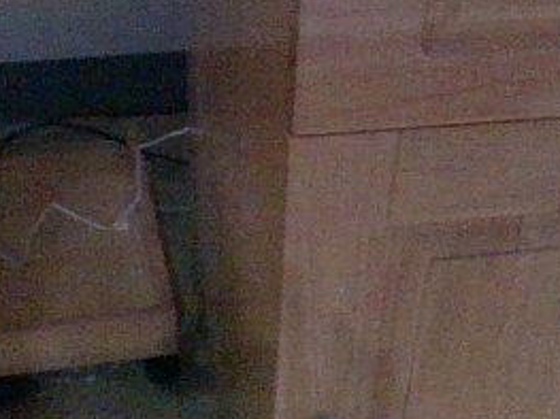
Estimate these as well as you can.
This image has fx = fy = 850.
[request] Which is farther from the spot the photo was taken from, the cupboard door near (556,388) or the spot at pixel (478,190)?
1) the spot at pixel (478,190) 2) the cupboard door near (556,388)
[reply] 2) the cupboard door near (556,388)
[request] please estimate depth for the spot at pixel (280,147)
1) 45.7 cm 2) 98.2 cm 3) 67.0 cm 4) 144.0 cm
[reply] 1) 45.7 cm
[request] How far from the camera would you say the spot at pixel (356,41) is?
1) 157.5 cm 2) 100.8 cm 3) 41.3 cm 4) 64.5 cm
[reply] 3) 41.3 cm
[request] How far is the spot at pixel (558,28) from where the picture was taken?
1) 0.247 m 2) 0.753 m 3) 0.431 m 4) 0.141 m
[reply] 3) 0.431 m
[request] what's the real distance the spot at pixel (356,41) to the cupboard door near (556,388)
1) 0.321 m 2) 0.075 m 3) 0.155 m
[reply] 1) 0.321 m
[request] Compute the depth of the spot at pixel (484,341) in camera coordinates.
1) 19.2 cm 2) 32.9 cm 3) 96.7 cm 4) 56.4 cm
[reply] 4) 56.4 cm
